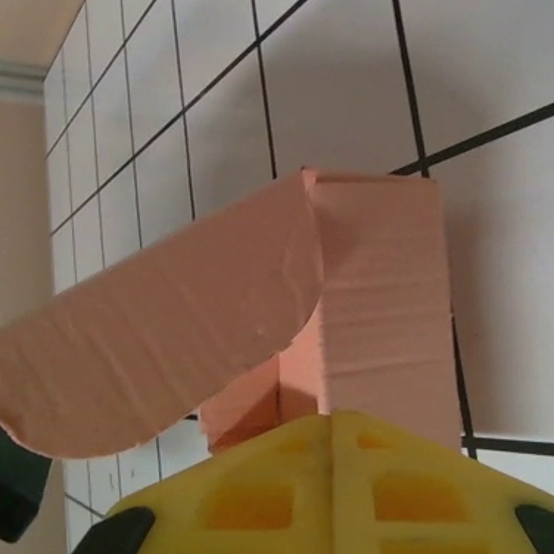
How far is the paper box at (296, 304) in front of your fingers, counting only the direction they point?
Roughly 5.5 centimetres.
